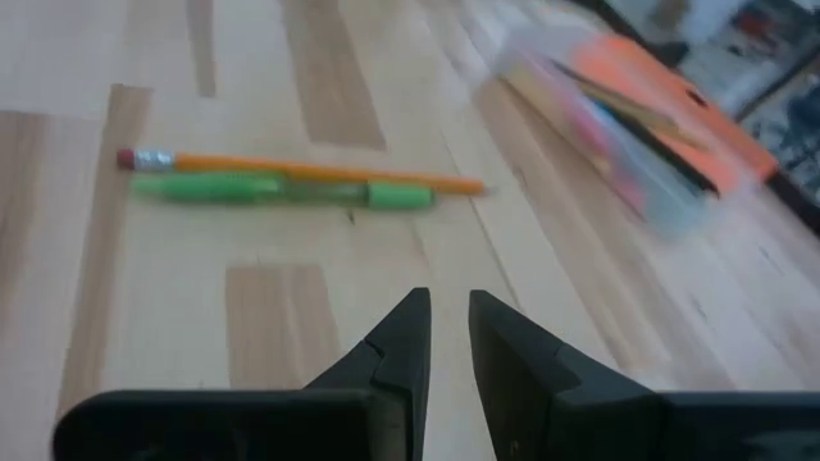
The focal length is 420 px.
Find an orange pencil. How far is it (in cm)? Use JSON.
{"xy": [141, 160], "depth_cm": 16.5}
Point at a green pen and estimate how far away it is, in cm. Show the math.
Pixel: (228, 187)
Endpoints: (132, 184), (433, 196)
Size in the image = sqrt((433 - 132)^2 + (196 - 184)^2) = 301 px
True size: about 13.2 cm
Distance from the camera = focal length * true size / size in the image = 420 * 13.2 / 301 = 18.4 cm
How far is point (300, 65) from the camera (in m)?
0.26
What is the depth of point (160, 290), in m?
0.14
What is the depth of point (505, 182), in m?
0.27
